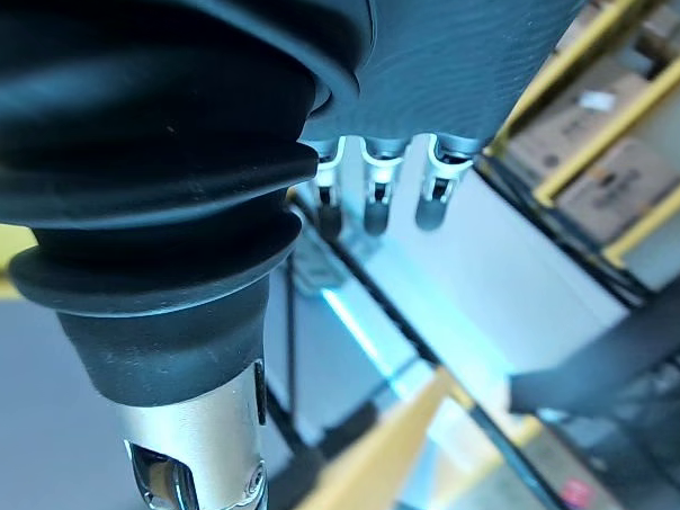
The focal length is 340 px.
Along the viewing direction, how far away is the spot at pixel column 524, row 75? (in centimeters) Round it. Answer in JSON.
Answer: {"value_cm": 7}
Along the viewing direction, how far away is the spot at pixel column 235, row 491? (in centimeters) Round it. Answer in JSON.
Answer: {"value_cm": 7}
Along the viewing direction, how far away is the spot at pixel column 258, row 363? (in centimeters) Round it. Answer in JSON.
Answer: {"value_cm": 7}
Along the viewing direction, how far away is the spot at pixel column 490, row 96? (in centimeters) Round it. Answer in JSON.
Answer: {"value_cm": 7}
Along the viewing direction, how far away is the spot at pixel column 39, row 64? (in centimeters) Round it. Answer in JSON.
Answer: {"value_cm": 4}
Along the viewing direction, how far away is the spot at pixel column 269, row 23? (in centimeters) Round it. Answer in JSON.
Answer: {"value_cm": 4}
